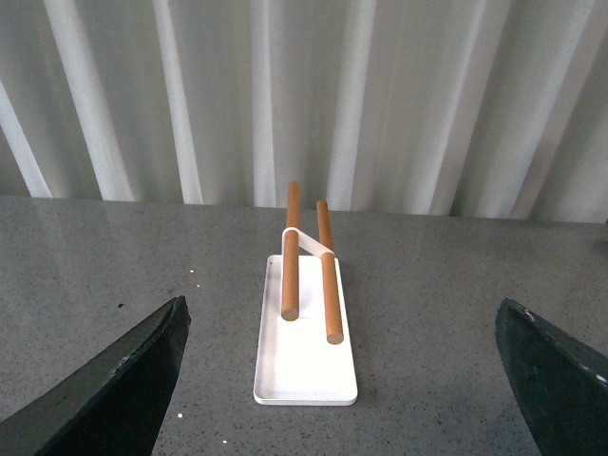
Question: How much distance lies between pixel 218,100 and pixel 313,183, point to point? (in mm) Leave out the unit.
Answer: 229

Question: How much distance lies between pixel 279,410 and pixel 294,131, point to point? (in mm) Leave out the unit.
Answer: 449

Question: How much distance lies between pixel 560,210 and pixel 33,304, point to point? (in mm) Leave out the unit.
Answer: 907

